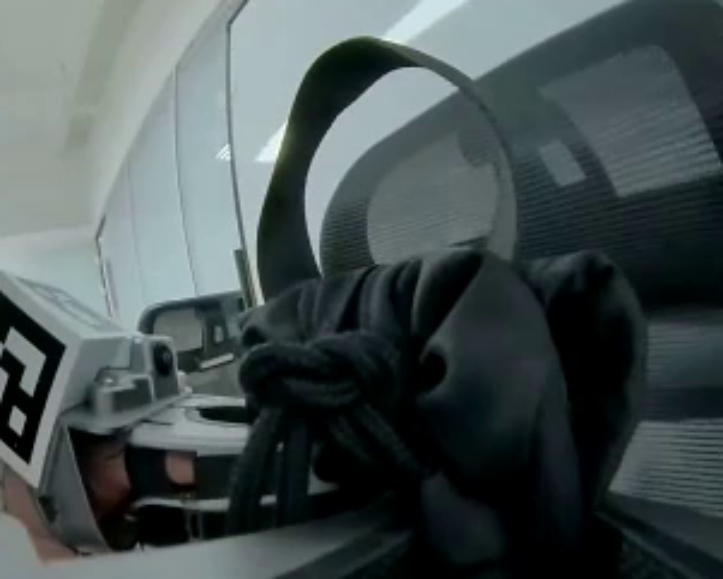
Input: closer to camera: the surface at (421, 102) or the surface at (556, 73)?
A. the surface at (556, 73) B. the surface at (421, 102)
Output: A.
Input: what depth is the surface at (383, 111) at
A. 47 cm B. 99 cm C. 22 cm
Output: A.
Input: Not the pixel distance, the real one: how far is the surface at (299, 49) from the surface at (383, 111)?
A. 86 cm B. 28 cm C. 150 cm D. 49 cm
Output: B.
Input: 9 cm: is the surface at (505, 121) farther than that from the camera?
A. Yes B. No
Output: A.
